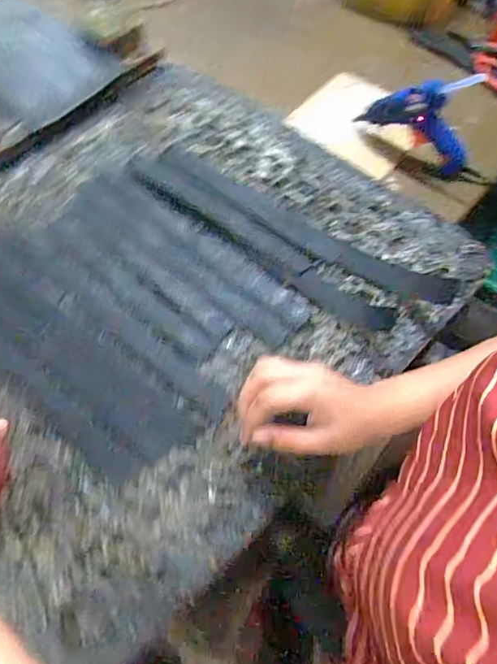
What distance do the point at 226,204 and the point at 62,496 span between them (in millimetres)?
343

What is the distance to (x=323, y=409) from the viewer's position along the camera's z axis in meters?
0.380

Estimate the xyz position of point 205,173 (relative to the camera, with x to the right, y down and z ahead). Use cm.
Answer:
(-5.1, -19.0, 59.8)

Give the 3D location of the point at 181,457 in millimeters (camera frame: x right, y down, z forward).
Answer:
(-57, 108, 427)

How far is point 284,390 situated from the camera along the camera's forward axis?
381 mm

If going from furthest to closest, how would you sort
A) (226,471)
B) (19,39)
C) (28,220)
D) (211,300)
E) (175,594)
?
(19,39) > (28,220) > (211,300) > (226,471) > (175,594)

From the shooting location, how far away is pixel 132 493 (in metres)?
0.414

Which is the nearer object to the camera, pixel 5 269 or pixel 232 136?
pixel 5 269

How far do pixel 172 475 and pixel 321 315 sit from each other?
0.206 meters

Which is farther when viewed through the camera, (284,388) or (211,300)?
(211,300)

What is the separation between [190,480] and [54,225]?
1.095ft

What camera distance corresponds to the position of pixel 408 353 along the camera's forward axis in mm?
471

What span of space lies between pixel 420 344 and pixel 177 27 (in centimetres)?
82.7

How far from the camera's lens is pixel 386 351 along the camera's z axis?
0.473 m

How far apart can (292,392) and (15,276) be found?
33.9 cm

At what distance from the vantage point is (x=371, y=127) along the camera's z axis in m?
0.602

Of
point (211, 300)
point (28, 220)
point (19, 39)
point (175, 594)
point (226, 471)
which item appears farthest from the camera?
point (19, 39)

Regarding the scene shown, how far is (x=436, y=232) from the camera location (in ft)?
1.748

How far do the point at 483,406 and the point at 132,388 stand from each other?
30.1cm

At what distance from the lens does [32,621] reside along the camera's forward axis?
0.372 meters

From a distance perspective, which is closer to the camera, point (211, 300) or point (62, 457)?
point (62, 457)

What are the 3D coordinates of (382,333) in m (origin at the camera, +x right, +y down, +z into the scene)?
(0.130, 0.002, 0.481)

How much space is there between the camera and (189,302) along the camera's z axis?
505mm
